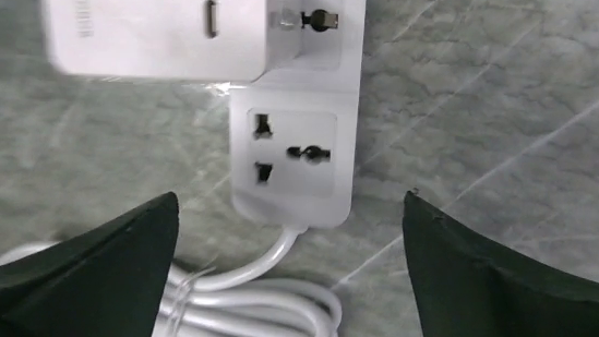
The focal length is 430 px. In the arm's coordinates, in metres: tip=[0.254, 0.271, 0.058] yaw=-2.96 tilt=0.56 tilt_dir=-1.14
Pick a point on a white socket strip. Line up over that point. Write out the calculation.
White socket strip: pixel (302, 104)
Going straight down, the gripper lands at: (298, 180)
Offset right in the image ≈ 0.001 m
Offset up in the image ≈ 0.030 m
Image right, in the arm's axes = (cos(yaw), sin(yaw)) = (cos(-2.96), sin(-2.96)) = (-0.984, -0.181)
Image up, in the arm's axes = (-sin(yaw), cos(yaw)) = (0.181, -0.984)
Move = offset right × image right + offset up × image up = 0.001 × (-0.984, -0.181) + 0.030 × (0.181, -0.984) = (0.004, -0.030) m
Goal = tip + move = (0.254, 0.271) + (0.004, -0.030) = (0.258, 0.241) m
Length of the move = √(0.004² + (-0.030)²) = 0.030 m
Lined up already (within 0.02 m)? 0.030 ≥ 0.02, so no
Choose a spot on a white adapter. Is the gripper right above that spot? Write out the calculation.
White adapter: pixel (191, 16)
Going straight down, the gripper lands at: (298, 180)
Offset right in the image ≈ -0.015 m
Offset up in the image ≈ 0.064 m
Image right, in the arm's axes = (cos(yaw), sin(yaw)) = (cos(-2.96), sin(-2.96)) = (-0.984, -0.181)
Image up, in the arm's axes = (-sin(yaw), cos(yaw)) = (0.181, -0.984)
Move = offset right × image right + offset up × image up = -0.015 × (-0.984, -0.181) + 0.064 × (0.181, -0.984) = (0.026, -0.060) m
Goal = tip + move = (0.254, 0.271) + (0.026, -0.060) = (0.280, 0.211) m
Length of the move = √(0.026² + (-0.060)²) = 0.065 m
Lined up (within 0.02 m)? 0.065 ≥ 0.02, so no
